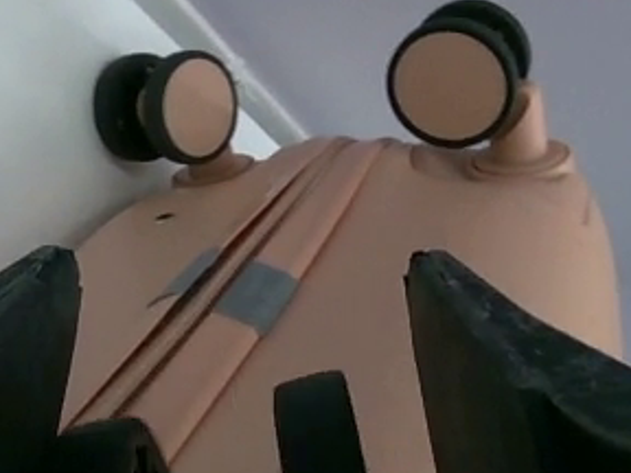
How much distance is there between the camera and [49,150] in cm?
37.4

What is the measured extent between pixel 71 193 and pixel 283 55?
8.37 inches

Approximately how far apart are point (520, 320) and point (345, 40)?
0.444 meters

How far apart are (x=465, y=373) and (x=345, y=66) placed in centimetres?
46.5

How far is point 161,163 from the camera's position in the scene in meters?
0.459

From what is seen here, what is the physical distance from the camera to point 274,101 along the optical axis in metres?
0.600

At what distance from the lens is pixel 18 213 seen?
356 millimetres

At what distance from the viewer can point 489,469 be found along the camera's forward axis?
0.334ft

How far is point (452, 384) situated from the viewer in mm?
122

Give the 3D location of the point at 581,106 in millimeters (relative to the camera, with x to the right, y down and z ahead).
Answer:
(180, -89, 583)

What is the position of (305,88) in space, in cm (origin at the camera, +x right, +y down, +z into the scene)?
(-0.7, -10.4, 59.4)

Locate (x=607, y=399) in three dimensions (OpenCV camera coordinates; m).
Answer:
(0.027, 0.015, 0.083)

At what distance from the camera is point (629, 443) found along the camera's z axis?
66mm

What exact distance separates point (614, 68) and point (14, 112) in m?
0.368

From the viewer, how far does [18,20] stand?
0.356 metres

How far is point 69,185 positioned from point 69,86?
1.80 inches

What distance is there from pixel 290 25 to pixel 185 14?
0.067 metres

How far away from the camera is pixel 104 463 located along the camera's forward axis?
114 millimetres
